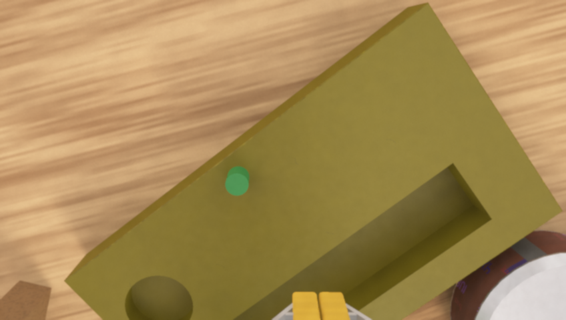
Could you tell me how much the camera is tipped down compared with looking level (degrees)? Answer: 76
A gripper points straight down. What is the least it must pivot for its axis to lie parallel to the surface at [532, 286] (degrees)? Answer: 90
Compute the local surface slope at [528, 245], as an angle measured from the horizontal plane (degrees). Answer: 90
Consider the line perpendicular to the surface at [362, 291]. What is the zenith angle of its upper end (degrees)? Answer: 90
